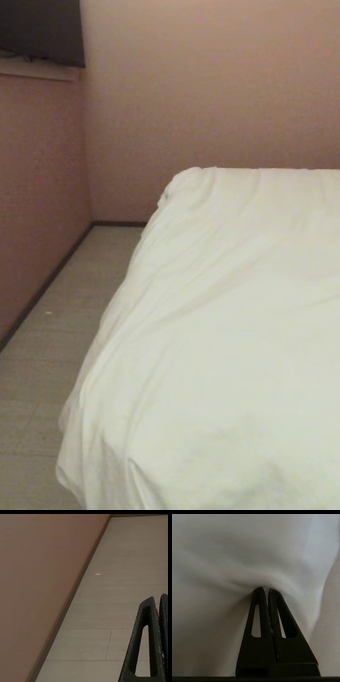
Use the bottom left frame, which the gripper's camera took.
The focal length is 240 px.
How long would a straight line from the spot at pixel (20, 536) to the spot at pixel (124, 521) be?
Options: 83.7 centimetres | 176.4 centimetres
176.4 centimetres
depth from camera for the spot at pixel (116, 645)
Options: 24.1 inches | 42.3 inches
42.3 inches
